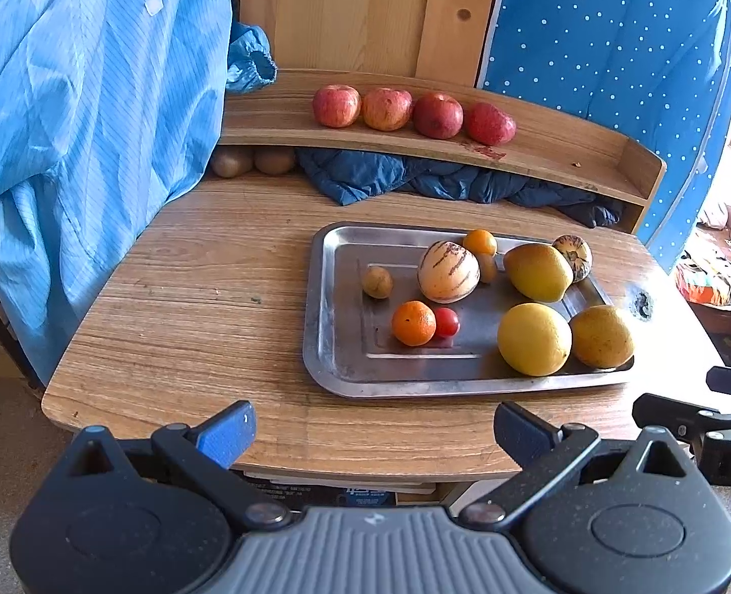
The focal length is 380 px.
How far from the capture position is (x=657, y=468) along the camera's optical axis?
69mm

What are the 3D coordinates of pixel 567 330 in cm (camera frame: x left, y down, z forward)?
(-15.1, 2.3, 25.0)

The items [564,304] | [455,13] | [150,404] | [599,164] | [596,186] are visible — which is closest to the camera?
[150,404]

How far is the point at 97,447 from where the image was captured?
0.238 ft

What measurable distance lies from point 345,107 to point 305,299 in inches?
10.20

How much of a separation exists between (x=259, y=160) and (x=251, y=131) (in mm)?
43

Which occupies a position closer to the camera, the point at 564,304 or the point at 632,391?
the point at 632,391

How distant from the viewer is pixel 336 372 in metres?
0.260

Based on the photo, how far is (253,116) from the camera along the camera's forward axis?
18.49 inches

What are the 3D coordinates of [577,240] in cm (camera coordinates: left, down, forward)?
(-22.1, -6.1, 34.5)

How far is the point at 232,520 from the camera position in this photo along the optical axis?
57mm

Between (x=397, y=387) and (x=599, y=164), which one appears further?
(x=599, y=164)

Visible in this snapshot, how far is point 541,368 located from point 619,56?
52.1 cm

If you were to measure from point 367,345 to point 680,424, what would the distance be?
8.67 inches

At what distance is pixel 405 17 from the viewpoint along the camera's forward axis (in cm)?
41.0

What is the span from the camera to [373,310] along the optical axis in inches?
12.30

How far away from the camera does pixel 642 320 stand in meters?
0.339

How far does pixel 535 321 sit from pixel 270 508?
236 mm

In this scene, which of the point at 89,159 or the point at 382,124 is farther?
the point at 382,124

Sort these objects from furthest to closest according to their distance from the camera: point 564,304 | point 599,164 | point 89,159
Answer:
point 599,164 → point 564,304 → point 89,159

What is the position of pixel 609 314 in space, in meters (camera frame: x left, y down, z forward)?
(-0.203, 0.013, 0.264)

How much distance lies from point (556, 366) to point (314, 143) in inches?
14.22

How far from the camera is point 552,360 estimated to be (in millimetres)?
240
